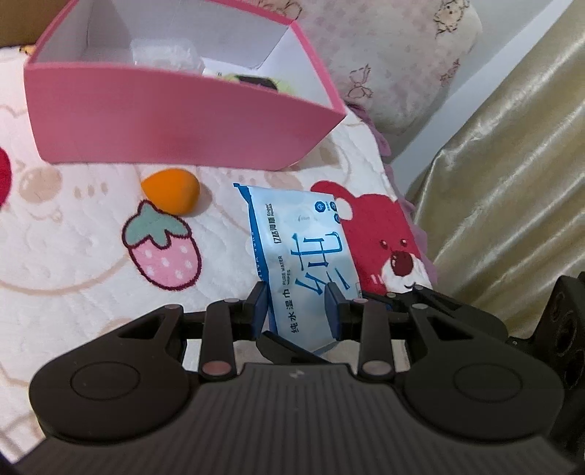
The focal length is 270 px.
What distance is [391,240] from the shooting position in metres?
0.358

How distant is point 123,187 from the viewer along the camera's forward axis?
0.671 ft

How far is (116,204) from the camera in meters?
0.195

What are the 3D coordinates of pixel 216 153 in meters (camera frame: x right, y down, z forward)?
(-0.074, -0.069, 0.246)

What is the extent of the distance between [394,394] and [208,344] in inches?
2.03

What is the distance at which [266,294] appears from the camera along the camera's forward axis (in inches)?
5.57

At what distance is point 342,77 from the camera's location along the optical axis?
41.5cm

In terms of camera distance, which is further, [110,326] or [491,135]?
[491,135]

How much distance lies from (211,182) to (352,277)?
16.4cm

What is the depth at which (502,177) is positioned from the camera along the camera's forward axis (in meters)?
0.531

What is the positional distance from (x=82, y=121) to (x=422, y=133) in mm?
918

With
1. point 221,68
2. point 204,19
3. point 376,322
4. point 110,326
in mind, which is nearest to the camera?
point 376,322

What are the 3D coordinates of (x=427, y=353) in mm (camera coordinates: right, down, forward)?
(35, 34, 60)

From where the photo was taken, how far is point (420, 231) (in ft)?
1.370

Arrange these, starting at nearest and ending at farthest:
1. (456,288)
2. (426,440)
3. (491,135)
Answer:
(426,440) < (491,135) < (456,288)

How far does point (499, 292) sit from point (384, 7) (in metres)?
0.679

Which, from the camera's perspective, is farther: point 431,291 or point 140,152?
point 140,152

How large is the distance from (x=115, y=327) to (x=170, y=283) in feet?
0.191

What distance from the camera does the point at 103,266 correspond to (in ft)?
0.559

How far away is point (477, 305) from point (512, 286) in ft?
0.367

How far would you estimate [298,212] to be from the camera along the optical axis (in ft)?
0.589

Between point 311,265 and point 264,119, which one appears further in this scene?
point 264,119

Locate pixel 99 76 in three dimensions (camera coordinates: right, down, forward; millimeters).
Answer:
(-124, -95, 120)
